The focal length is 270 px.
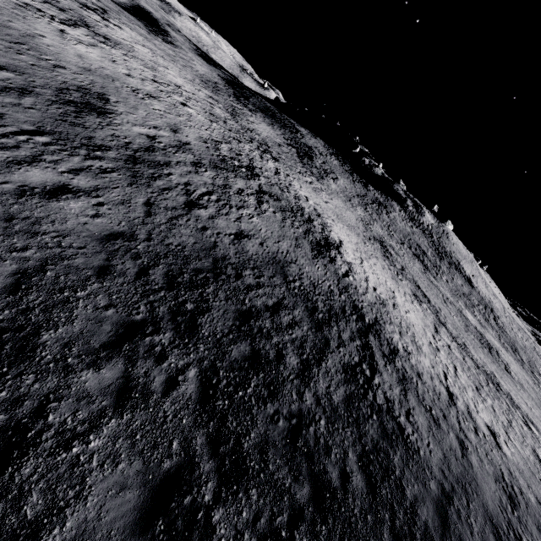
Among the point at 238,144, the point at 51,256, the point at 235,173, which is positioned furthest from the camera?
the point at 238,144

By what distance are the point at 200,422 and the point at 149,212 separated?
8961 millimetres

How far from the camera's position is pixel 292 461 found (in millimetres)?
7652

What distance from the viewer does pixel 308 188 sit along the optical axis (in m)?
36.8

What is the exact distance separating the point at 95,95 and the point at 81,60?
4537 millimetres

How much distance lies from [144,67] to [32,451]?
31.4 m

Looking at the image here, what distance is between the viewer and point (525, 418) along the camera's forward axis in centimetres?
2306

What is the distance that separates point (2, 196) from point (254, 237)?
34.0ft

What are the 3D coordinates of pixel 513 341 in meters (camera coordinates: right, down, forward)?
(48.15, 14.15, 53.59)

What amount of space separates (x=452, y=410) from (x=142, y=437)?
15364mm

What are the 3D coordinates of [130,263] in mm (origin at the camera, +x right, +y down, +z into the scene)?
(-4998, -257, 9664)

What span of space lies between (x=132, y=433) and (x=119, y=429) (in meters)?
0.29

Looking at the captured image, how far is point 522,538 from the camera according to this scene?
33.4 ft

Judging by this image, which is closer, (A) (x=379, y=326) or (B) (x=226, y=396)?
(B) (x=226, y=396)

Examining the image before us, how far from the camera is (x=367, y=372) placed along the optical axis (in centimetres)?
1243

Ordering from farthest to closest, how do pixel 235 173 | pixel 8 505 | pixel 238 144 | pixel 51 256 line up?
pixel 238 144
pixel 235 173
pixel 51 256
pixel 8 505

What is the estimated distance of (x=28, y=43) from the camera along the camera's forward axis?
15500 millimetres

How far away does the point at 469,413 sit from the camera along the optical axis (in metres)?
15.4

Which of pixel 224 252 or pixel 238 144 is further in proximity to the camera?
pixel 238 144

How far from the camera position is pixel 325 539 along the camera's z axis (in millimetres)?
6688

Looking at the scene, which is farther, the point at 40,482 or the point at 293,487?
the point at 293,487

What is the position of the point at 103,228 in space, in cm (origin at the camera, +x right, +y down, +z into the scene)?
(-623, -156, 1009)

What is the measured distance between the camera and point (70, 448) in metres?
5.60
